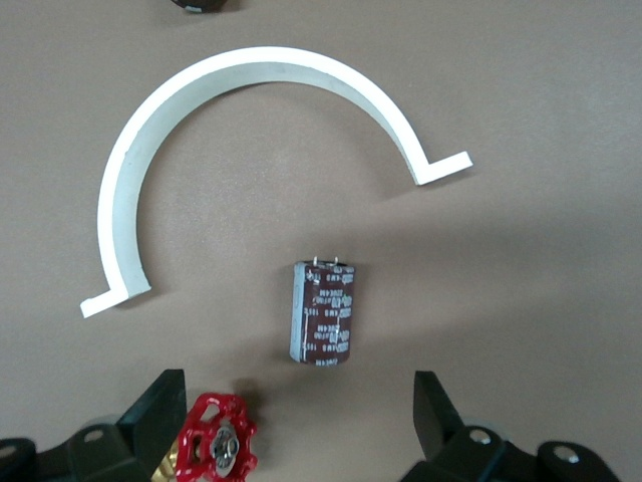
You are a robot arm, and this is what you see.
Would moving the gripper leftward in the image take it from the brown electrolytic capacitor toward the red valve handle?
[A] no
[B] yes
[B] yes
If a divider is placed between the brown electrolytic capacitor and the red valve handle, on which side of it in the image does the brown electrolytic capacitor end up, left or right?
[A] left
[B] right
[B] right
